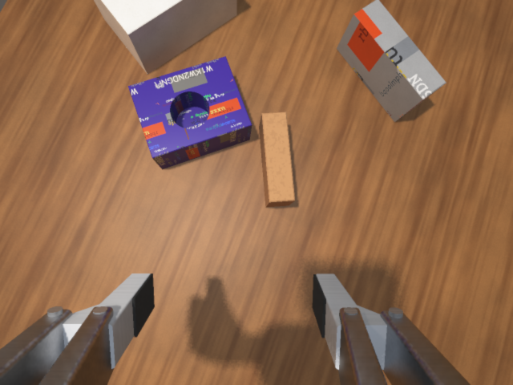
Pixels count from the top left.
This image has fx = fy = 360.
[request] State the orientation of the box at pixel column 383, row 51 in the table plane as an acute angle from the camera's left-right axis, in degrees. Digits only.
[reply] 54
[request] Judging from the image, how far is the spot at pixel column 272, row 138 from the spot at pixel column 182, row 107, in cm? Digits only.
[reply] 7.9
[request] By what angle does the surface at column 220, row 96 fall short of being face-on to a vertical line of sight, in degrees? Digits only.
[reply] 0
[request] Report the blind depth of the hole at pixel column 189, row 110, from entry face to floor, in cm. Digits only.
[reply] 2.9
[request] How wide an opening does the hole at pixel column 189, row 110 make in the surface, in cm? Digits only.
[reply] 2.9
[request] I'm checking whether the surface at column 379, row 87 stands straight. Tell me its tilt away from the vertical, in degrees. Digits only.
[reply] 0
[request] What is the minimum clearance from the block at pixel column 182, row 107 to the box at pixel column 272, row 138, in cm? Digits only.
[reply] 0.9
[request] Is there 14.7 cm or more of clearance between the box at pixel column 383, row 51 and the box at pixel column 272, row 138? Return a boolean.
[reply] false
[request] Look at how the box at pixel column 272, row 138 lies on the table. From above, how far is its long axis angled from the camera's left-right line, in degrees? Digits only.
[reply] 85
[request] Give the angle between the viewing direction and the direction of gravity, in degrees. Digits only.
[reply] 10
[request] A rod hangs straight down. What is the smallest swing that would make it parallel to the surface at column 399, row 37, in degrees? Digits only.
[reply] 90
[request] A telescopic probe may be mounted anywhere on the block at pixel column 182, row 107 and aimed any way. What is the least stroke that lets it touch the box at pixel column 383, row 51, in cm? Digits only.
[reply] 10.2
